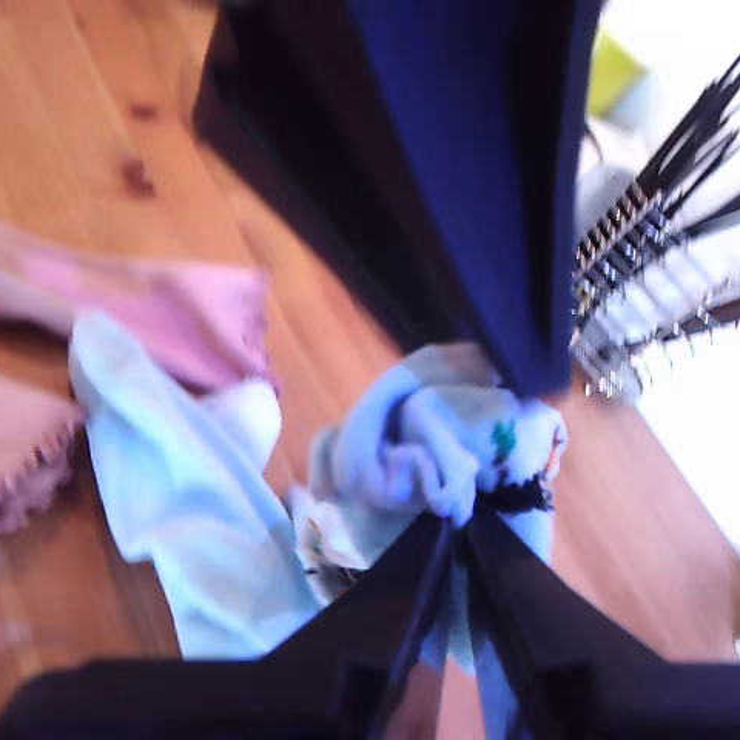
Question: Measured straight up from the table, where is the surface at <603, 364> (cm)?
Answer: Roughly 2.7 cm.

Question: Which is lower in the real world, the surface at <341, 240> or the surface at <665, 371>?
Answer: The surface at <665, 371>.

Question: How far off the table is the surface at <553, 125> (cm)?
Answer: Roughly 26.1 cm.

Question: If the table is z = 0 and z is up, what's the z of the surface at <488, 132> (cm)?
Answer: Roughly 25.5 cm.

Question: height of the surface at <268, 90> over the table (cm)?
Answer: Roughly 22.7 cm.

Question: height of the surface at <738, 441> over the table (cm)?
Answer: Roughly 6.2 cm.

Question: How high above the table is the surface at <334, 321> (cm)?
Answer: Roughly 0.0 cm.

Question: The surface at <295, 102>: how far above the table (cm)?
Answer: Roughly 22.8 cm.

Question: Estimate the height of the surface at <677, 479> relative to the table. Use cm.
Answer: Roughly 0.0 cm.

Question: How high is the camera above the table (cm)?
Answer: Roughly 28.8 cm.

